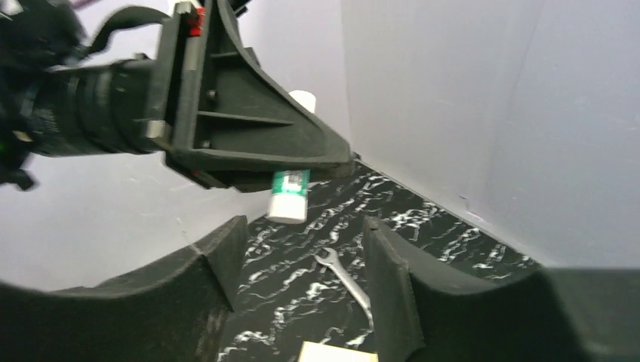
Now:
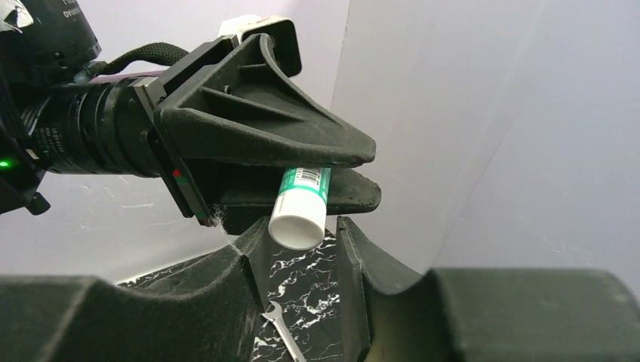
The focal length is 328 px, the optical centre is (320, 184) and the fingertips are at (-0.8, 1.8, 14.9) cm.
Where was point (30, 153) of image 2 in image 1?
[19, 135]
